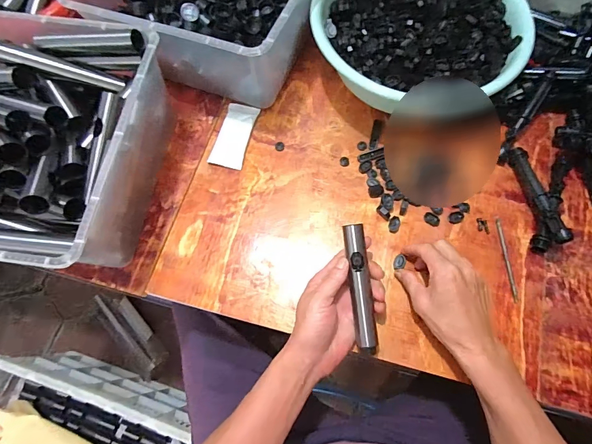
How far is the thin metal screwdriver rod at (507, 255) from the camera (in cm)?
47.6
